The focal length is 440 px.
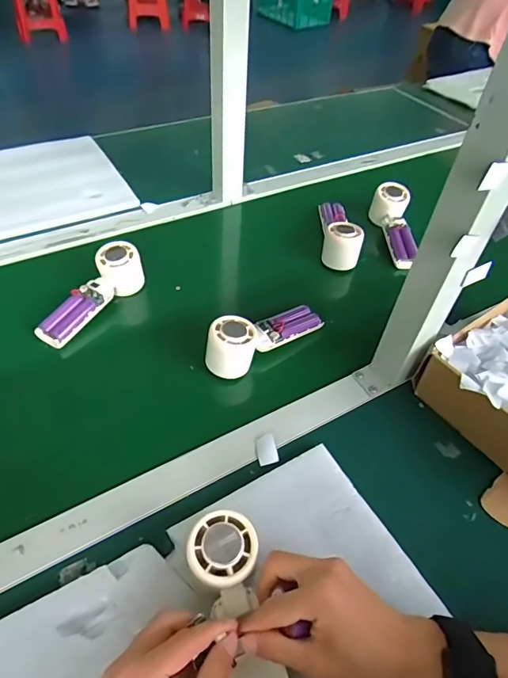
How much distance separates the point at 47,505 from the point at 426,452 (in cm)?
47.3

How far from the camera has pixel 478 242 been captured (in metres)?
0.388

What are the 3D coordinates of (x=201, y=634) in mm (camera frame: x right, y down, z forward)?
(-36, 203, 305)

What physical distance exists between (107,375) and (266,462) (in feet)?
0.963

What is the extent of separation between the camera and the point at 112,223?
0.720m

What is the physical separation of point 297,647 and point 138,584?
143 millimetres

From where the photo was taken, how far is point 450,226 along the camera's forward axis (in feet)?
1.216

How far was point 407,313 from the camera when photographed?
0.470m

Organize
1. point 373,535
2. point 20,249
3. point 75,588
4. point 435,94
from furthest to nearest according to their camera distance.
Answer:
point 435,94, point 20,249, point 373,535, point 75,588

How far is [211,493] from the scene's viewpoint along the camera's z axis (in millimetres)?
440

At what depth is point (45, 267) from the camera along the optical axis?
0.643 metres

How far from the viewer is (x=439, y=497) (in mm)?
451

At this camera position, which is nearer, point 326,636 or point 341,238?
point 326,636

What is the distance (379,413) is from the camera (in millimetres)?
505

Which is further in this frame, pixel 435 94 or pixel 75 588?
pixel 435 94

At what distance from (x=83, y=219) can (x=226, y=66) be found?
0.320 metres

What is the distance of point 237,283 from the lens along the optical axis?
908 mm

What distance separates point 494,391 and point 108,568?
39.6cm

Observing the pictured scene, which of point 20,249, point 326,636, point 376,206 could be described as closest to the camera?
point 326,636

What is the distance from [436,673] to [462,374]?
0.870 feet

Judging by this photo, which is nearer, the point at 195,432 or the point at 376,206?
the point at 195,432

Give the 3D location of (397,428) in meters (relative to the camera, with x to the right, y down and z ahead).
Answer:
(0.161, 0.100, 0.495)

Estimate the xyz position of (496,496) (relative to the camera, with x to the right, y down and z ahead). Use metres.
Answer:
(0.244, 0.158, 0.446)
